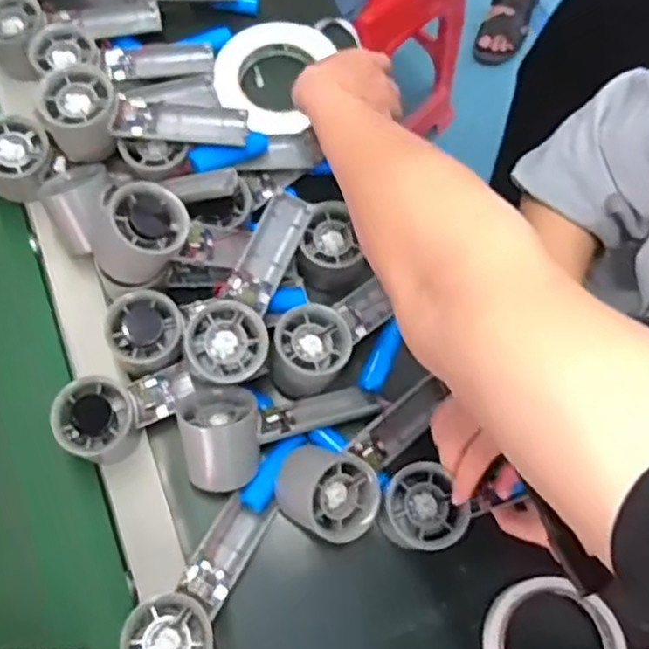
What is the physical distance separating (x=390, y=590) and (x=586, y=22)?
2.425 ft

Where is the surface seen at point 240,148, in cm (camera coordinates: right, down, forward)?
(-6.8, -14.1, 54.8)

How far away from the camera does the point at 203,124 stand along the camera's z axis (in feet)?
1.787

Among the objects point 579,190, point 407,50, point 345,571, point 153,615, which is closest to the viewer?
point 153,615

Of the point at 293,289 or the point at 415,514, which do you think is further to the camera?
the point at 293,289

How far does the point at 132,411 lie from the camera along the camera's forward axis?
0.508m

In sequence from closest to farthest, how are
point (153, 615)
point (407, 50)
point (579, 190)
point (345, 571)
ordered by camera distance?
point (153, 615), point (345, 571), point (579, 190), point (407, 50)

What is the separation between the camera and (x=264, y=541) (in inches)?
20.26

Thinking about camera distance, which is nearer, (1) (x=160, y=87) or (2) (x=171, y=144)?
(2) (x=171, y=144)

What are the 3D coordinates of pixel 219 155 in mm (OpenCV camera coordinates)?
(-85, -135, 546)

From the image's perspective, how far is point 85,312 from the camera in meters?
0.581

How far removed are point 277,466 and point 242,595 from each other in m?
0.093

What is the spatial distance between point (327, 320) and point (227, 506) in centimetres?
15.5

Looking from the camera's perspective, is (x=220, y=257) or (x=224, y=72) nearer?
(x=220, y=257)

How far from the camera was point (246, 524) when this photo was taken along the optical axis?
0.515m

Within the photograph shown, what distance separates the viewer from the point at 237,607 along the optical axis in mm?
504

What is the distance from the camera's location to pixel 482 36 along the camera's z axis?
1582 mm

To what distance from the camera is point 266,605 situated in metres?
0.508

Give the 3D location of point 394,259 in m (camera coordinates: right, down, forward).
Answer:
(0.032, -0.031, 0.325)

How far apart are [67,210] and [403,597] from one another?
1.275 ft

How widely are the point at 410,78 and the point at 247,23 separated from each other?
2.892ft

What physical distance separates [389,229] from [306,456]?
0.777 feet

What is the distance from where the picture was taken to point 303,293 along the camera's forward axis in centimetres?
55.6
